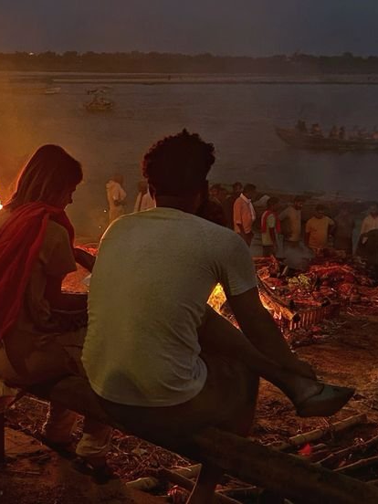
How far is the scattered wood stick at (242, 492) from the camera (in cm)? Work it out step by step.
Opposite edges: (219, 493), (261, 489)
Physical size ≈ 27.6 cm
Size in the image = √((261 − 219)² + (493 − 489)²) = 42 px
Focal length ≈ 700 px
Distance from the camera = focal length × physical size ÷ size in the image = 700 × 27.6 ÷ 42 = 460.0 cm
